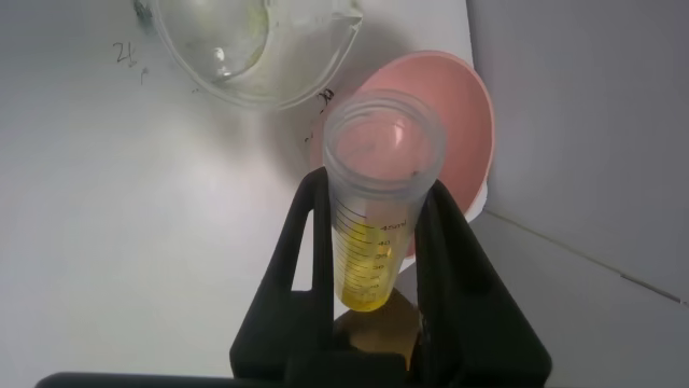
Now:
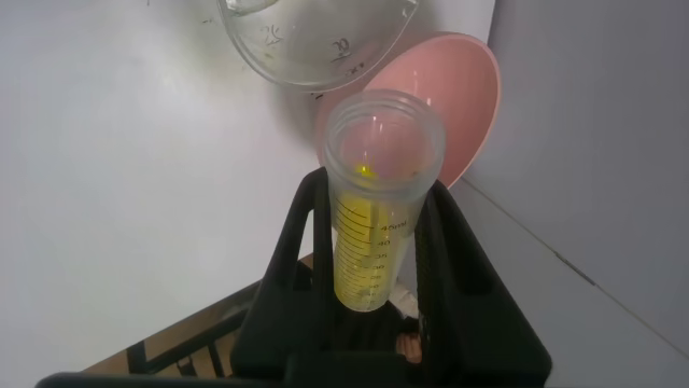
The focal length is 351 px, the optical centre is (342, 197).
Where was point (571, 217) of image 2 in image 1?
[619, 224]
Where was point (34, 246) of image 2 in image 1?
[53, 330]
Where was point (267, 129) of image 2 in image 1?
[269, 185]
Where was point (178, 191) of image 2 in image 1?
[189, 258]
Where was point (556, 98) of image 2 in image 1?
[556, 102]
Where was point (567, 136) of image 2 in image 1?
[582, 136]
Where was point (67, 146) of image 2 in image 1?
[79, 222]
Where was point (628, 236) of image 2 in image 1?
out of view
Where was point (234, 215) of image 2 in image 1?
[250, 278]
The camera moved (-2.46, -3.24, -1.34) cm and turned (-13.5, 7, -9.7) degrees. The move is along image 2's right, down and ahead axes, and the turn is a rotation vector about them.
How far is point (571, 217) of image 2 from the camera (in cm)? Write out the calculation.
Same point in image 1: (619, 224)
Lens distortion: small
With the camera's turn undone = (619, 224) rotated by (13.5, -7, 9.7) degrees = (553, 182)
Disparity in y = 182 − 217 = -35 px
Pixels from centre = 182 − 197 = -15 px
Depth = (focal length × move down − pixels from centre × move ahead) / disparity = (351 × (-3.24) − (-15) × (-1.34)) / (-35) = (-1137.24 − 20.1) / (-35) = -1157.34 / (-35) = 33.1 cm
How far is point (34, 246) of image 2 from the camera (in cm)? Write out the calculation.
Same point in image 1: (53, 330)
Lens distortion: small
With the camera's turn undone = (53, 330) rotated by (13.5, -7, 9.7) degrees = (-24, 195)
Disparity in x = -24 − 34 = -58 px
Pixels from centre = -24 − 342 = -366 px
Depth = (focal length × move right − pixels from centre × move ahead) / disparity = (351 × (-2.46) − (-366) × (-1.34)) / (-58) = (-863.46 − 490.44) / (-58) = -1353.9 / (-58) = 23.3 cm
